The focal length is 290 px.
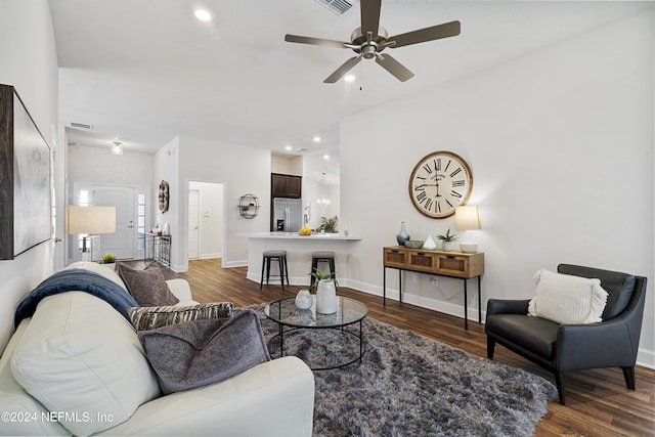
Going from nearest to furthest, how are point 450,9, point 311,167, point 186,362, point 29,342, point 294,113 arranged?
point 29,342, point 186,362, point 450,9, point 294,113, point 311,167

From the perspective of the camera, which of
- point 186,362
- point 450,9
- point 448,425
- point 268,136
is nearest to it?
point 186,362

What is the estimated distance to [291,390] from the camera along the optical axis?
1.14 metres

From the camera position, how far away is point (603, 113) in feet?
8.70

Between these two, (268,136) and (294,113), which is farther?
(268,136)

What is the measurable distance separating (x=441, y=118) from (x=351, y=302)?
8.69 ft

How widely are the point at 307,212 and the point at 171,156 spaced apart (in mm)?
5619

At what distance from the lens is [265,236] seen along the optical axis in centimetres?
512

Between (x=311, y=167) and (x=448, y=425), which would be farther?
(x=311, y=167)

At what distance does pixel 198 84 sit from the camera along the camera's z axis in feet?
12.6

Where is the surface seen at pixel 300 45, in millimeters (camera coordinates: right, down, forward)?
(-273, -1741, 2961)

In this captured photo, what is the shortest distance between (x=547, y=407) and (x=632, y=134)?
2355mm

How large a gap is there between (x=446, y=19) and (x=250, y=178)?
5.71 meters

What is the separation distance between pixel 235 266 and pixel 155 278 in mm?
4792

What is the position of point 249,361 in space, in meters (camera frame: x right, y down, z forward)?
(-0.32, 0.58, 1.19)

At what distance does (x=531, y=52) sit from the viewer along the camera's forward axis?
3057 mm

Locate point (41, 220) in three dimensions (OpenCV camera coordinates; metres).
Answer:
(-1.67, 0.01, 1.72)

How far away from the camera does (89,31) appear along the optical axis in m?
2.76

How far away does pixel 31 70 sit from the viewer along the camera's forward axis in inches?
68.4

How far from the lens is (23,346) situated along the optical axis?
2.69ft

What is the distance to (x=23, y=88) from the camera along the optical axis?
1.52 metres

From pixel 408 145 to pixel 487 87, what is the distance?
3.77ft

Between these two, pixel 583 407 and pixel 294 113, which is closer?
pixel 583 407
